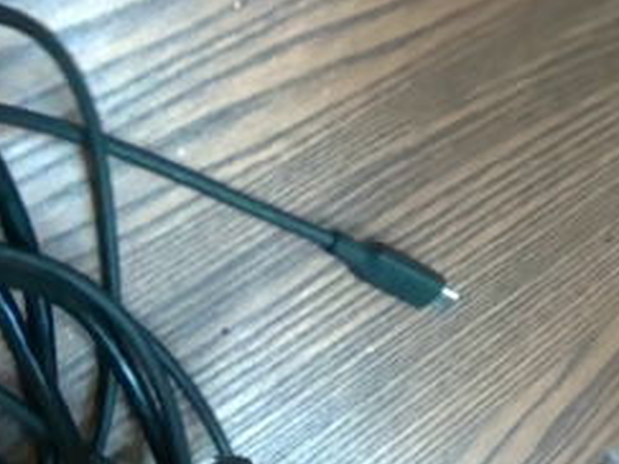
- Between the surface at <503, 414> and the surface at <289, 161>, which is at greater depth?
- the surface at <503, 414>
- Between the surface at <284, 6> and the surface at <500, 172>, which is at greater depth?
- the surface at <500, 172>
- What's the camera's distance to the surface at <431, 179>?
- 23.5 cm
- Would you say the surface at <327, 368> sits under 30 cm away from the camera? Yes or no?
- yes
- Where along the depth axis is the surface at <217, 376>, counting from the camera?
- 21.7 cm
